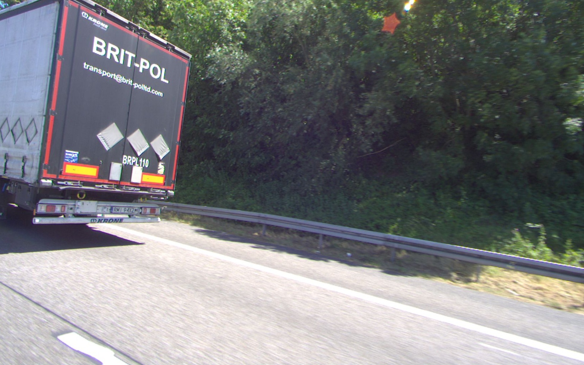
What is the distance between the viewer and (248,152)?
16.4 meters

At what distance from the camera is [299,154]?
15556mm

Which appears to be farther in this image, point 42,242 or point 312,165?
point 312,165

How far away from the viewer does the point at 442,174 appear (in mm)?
11754

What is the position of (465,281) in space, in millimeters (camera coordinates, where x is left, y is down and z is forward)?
(-4106, 2261, 8282)

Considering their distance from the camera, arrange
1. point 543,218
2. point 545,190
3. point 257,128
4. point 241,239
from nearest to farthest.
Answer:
point 241,239, point 543,218, point 545,190, point 257,128

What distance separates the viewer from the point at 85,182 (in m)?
4.73

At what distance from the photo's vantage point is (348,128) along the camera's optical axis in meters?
15.9

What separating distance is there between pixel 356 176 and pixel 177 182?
1054 centimetres

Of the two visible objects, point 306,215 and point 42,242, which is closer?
point 42,242

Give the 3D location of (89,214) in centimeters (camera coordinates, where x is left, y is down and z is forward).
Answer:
(297, 45, 510)

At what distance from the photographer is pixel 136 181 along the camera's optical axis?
212 inches

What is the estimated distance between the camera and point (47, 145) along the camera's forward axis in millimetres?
5135

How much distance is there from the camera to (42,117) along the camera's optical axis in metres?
5.33

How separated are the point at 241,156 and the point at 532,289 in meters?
12.1

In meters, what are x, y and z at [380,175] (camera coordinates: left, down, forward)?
(-4.02, -0.32, 15.90)

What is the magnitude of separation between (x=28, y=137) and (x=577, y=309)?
33.6 ft

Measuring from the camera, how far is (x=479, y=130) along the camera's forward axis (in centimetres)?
1289

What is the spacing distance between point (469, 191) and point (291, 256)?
8098 mm

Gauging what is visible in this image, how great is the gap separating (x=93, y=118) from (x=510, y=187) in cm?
1167

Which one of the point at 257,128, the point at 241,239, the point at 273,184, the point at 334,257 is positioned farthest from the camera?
the point at 257,128

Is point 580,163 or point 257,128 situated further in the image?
point 257,128

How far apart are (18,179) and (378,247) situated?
9.11 metres
